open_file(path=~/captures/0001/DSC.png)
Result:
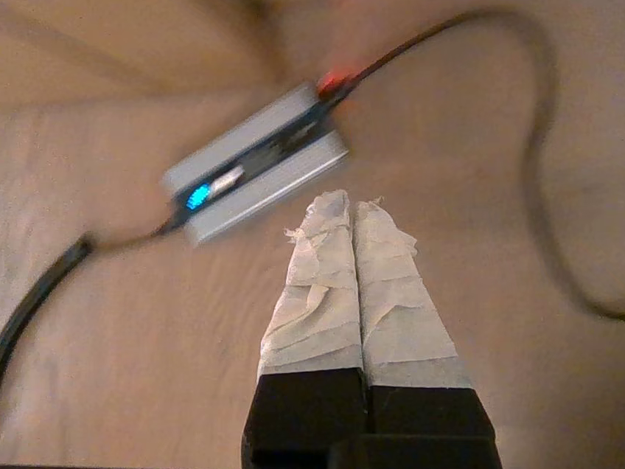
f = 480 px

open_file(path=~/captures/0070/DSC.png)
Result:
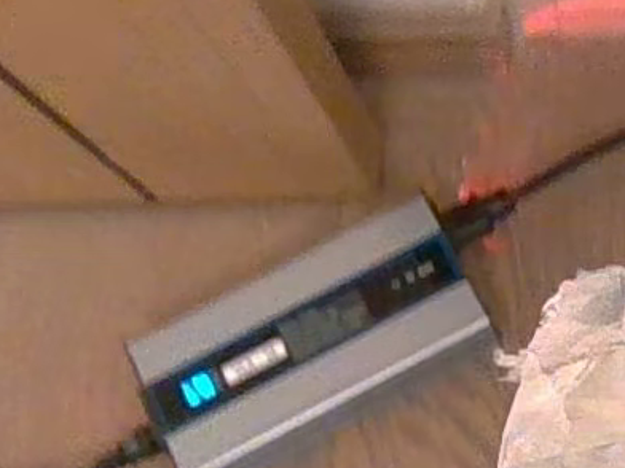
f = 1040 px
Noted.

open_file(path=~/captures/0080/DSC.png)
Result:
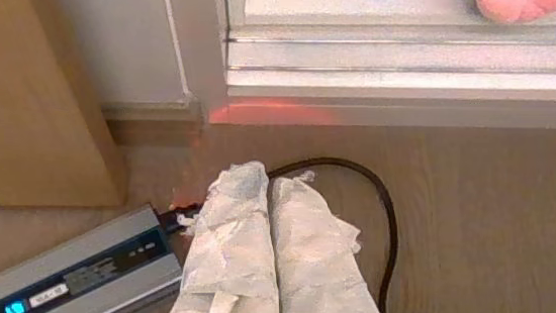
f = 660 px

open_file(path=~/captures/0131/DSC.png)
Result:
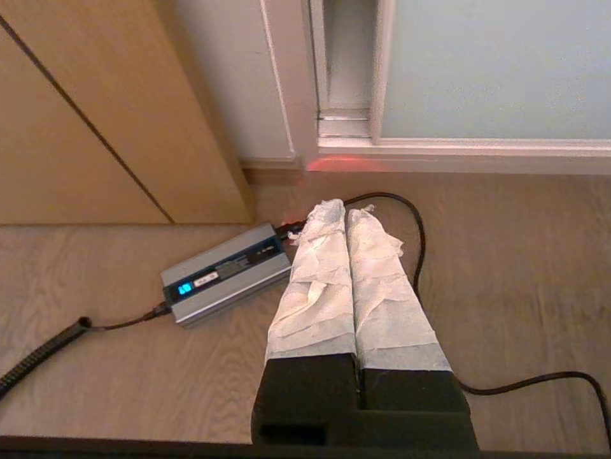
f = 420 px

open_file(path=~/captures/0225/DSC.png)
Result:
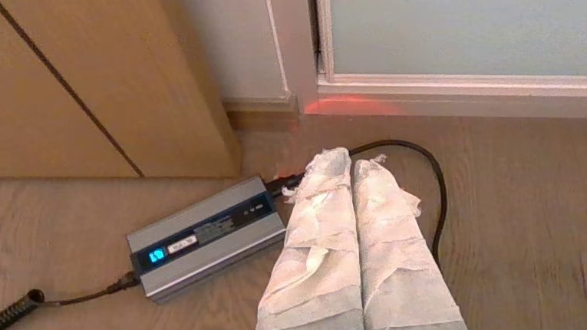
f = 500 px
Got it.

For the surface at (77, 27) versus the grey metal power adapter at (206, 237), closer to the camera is the surface at (77, 27).
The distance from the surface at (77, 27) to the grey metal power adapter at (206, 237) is 13.1 inches.
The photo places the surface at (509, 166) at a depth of 30.7 inches.
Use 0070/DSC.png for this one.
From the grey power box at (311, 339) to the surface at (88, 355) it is 7.3 inches.
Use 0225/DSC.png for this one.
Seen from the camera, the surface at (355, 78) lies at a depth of 31.5 inches.
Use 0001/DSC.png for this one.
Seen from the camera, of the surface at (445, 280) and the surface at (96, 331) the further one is the surface at (96, 331).
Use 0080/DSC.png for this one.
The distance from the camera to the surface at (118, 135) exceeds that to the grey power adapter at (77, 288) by 5.7 inches.
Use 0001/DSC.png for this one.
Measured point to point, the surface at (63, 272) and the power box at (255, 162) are 13.3 inches apart.
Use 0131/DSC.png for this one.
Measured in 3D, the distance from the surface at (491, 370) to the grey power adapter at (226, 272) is 18.3 inches.
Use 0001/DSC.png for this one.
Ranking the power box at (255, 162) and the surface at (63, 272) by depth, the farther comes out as the surface at (63, 272).
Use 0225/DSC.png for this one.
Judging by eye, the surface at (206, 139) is 27.3 inches from the camera.
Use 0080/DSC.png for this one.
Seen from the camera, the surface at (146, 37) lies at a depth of 27.6 inches.
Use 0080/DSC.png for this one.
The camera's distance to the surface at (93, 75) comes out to 29.4 inches.
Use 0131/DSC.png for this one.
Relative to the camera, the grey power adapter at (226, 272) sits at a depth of 28.3 inches.
